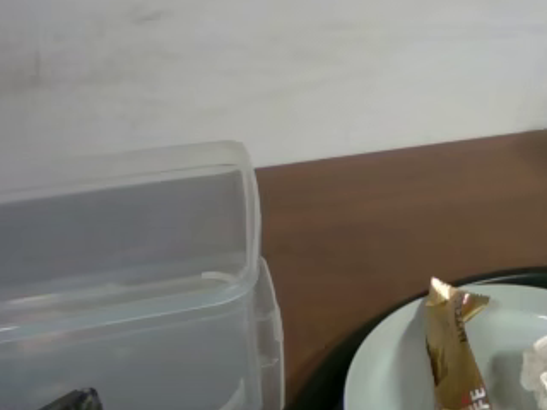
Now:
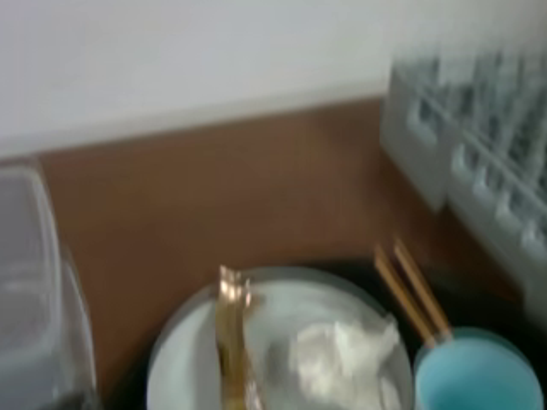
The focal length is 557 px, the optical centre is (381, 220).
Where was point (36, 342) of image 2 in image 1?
[227, 288]
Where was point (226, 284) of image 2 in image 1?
[439, 281]
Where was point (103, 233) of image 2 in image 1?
[301, 239]
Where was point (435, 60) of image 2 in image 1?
out of view
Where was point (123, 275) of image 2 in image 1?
[320, 278]
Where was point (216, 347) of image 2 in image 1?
[426, 349]
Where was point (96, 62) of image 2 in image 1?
[306, 81]
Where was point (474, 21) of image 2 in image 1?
out of view
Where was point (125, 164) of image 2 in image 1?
[326, 183]
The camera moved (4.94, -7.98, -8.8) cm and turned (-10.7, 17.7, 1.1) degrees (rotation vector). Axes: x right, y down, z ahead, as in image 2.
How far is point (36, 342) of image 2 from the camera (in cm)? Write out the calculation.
Same point in image 1: (227, 288)
Lens distortion: small
Corrected for the turn = (227, 288) rotated by (10.7, -17.7, -1.1) degrees = (19, 190)
Parallax in y = 190 − 342 = -152 px
Pixels from centre = 190 − 220 = -30 px
Depth = (focal length × move down − pixels from centre × move ahead) / parallax = (557 × (-7.98) − (-30) × (-8.8)) / (-152) = (-4444.86 − 264) / (-152) = -4708.86 / (-152) = 31.0 cm
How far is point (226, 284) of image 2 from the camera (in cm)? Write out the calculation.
Same point in image 1: (439, 281)
Lens distortion: small
Corrected for the turn = (439, 281) rotated by (10.7, -17.7, -1.1) degrees = (265, 176)
Parallax in y = 176 − 284 = -108 px
Pixels from centre = 176 − 220 = -44 px
Depth = (focal length × move down − pixels from centre × move ahead) / parallax = (557 × (-7.98) − (-44) × (-8.8)) / (-108) = (-4444.86 − 387.2) / (-108) = -4832.06 / (-108) = 44.7 cm
